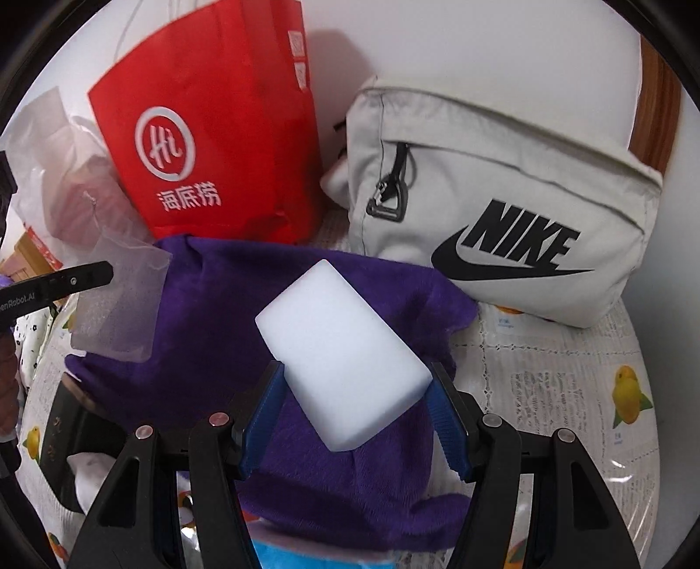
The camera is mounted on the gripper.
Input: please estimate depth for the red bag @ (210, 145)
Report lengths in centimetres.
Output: 17.7 centimetres.
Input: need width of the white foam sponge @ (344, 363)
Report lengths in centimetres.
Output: 4.9 centimetres.
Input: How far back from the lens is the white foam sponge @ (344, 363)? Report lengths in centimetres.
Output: 10.3 centimetres.
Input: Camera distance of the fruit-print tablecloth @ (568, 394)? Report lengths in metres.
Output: 0.166 metres.
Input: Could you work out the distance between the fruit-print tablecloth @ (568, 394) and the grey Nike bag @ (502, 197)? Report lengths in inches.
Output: 6.8 inches.
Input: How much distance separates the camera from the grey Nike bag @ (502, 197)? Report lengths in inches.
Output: 6.4 inches.
